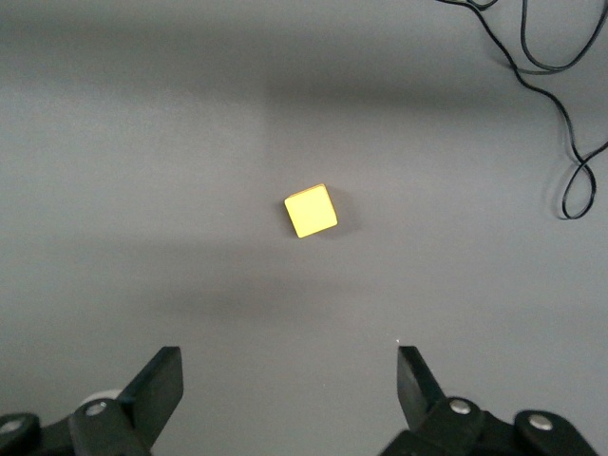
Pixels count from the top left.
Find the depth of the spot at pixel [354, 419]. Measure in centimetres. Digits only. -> 54.1
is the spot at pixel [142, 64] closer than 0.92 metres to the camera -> yep
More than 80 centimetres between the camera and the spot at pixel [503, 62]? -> nope
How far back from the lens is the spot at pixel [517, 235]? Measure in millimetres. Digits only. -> 481
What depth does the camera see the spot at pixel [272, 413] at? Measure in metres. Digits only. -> 0.547
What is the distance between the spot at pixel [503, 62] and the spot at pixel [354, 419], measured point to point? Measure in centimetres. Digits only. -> 52.4
